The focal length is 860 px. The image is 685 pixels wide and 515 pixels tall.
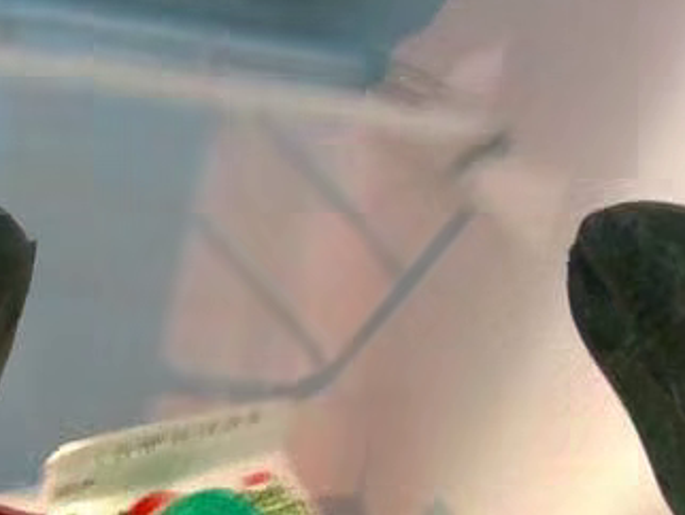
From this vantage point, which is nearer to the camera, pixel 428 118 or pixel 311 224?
pixel 428 118

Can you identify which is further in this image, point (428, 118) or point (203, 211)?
point (203, 211)

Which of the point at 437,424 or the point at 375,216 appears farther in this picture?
the point at 375,216

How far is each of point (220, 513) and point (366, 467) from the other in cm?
7.2

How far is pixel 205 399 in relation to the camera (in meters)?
0.305

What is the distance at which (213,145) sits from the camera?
0.275m

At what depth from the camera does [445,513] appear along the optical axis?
20.6 cm

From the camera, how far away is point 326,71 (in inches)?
10.49

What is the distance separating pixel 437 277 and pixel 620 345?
0.127 meters

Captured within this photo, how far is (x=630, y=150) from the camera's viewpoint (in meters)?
0.153

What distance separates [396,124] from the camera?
0.190m

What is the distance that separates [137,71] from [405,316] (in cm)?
10.0

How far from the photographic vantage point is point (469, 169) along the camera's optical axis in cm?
20.6

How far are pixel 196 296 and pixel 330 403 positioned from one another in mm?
57

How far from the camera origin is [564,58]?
17.3 cm

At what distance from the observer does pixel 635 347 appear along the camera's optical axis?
0.090 m

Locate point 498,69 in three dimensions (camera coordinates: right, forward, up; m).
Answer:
(0.035, 0.196, 0.043)

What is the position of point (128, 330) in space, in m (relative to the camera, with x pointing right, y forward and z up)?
(-0.074, 0.290, -0.025)

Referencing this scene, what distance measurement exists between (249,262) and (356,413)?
0.063 m

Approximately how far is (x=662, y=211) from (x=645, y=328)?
0.014 m

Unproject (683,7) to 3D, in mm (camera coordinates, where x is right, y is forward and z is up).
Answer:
(55, 142, 41)
